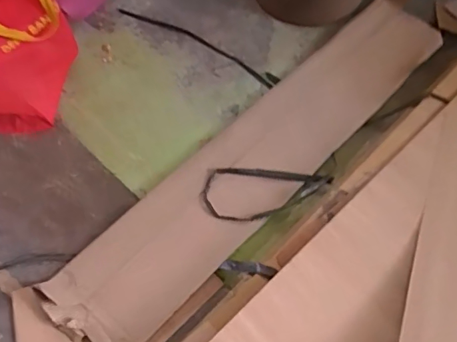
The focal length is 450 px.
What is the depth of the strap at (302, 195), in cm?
107.1
